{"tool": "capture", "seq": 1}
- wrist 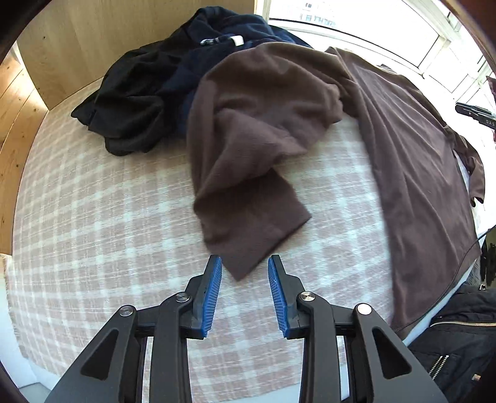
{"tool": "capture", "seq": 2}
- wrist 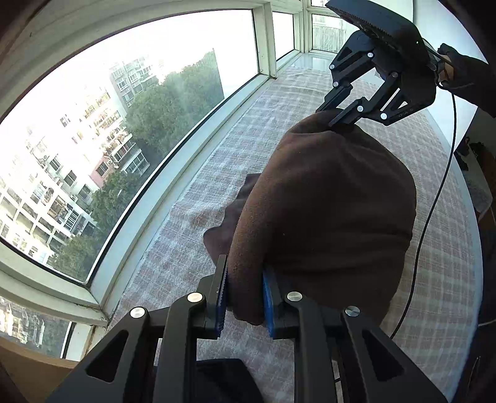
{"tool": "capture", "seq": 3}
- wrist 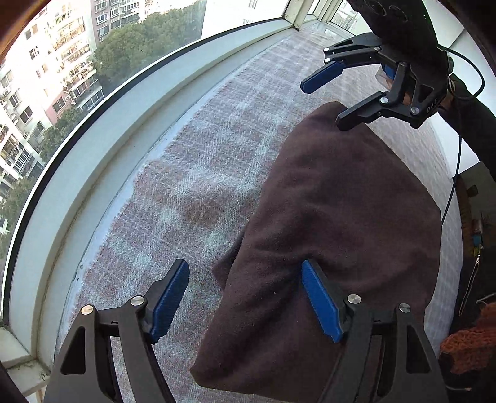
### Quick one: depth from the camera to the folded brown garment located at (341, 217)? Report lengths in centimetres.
Approx. 12.3 cm

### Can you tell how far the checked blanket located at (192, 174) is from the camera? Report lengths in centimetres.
Approx. 13.8 cm

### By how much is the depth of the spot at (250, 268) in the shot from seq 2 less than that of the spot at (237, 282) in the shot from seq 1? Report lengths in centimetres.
9.5 cm

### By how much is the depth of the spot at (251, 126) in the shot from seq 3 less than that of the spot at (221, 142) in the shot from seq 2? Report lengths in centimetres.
21.4 cm

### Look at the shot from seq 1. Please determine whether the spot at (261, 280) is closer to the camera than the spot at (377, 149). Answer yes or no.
Yes

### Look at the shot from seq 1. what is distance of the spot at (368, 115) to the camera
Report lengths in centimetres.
Approx. 25.6 cm

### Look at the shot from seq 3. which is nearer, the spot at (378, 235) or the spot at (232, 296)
The spot at (232, 296)

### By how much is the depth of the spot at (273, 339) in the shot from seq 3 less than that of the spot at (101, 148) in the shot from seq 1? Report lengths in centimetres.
13.6 cm

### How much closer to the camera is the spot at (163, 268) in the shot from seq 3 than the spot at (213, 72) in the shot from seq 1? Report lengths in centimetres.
6.1 cm

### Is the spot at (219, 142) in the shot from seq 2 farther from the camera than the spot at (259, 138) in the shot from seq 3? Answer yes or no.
Yes

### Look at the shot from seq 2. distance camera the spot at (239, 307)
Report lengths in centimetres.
Approx. 9.2 cm

